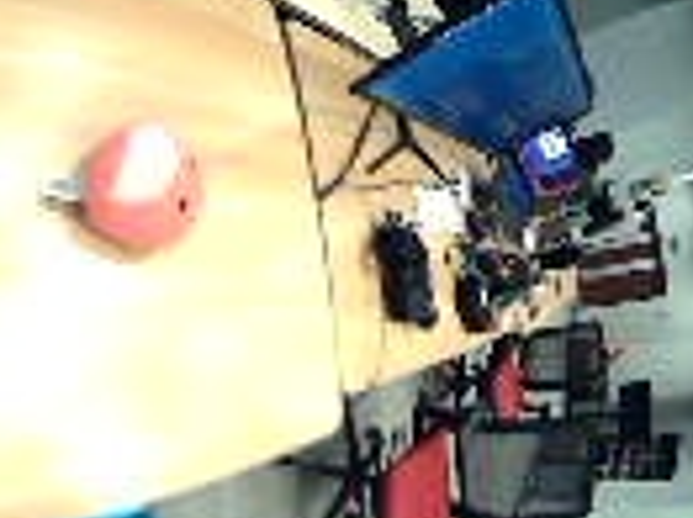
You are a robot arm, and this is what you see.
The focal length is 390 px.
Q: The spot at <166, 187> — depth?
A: approximately 32.4 centimetres
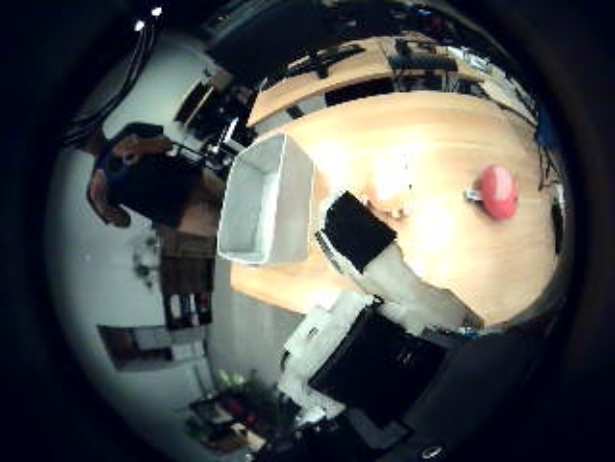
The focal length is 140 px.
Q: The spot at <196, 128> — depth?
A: approximately 187.8 centimetres
